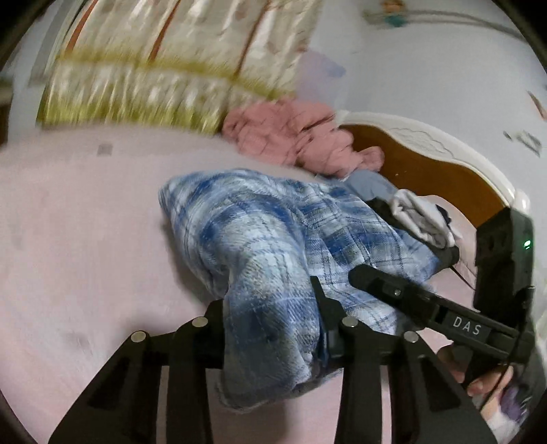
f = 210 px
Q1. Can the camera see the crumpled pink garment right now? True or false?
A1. true

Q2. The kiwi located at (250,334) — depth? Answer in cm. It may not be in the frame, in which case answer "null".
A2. null

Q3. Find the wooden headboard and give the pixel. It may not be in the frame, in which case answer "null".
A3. (427,161)

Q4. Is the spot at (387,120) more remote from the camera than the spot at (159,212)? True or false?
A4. true

